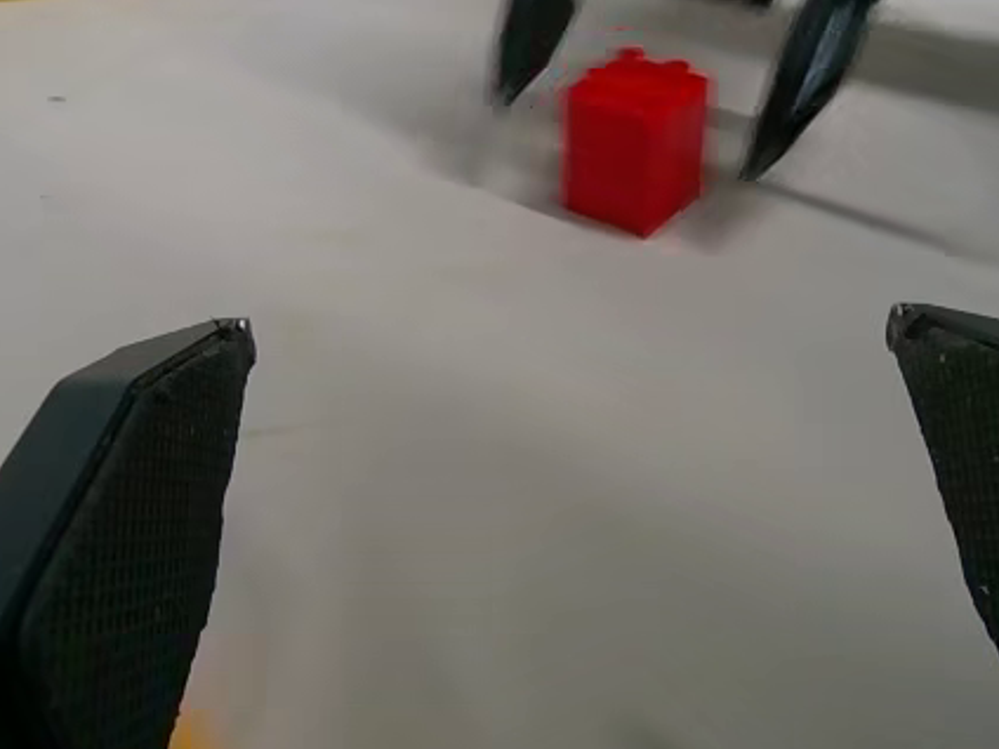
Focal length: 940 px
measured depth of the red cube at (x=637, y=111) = 23.5 cm
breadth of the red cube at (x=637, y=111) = 3.8 cm
